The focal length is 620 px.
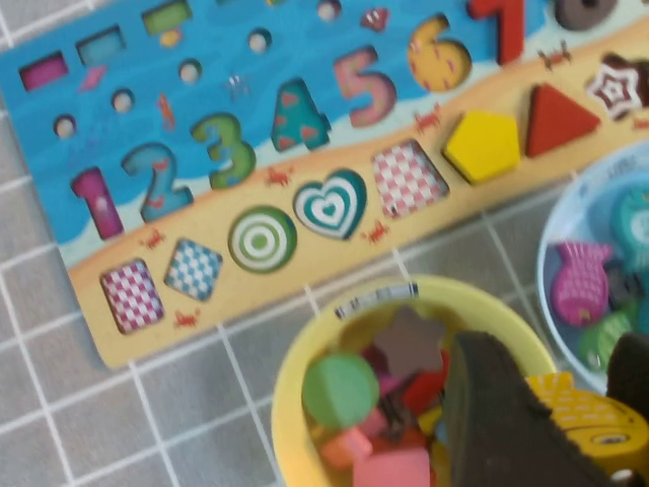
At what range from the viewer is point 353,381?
0.917 ft

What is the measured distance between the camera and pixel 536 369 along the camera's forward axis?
0.267 metres

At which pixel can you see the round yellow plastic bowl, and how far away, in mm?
(290, 375), 271 mm

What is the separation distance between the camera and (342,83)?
33.2cm

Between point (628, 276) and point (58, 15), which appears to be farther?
point (58, 15)

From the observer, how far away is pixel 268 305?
317 millimetres

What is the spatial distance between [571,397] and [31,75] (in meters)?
0.334

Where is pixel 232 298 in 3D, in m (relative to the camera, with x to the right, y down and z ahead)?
(-0.048, 0.025, 0.317)

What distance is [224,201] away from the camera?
325mm

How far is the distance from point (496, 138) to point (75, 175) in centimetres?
22.2

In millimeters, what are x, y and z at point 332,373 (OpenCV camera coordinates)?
(2, 57, 282)

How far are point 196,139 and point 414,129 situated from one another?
0.116 metres

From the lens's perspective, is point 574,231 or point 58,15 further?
point 58,15

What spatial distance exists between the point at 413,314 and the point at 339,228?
0.063m

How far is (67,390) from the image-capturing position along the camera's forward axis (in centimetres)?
31.8

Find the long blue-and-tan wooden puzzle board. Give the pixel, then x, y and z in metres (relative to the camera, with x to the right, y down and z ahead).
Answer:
[204,101], at (-0.066, -0.080, 0.335)

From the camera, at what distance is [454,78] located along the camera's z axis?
0.329 metres

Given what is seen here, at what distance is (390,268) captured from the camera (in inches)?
12.39
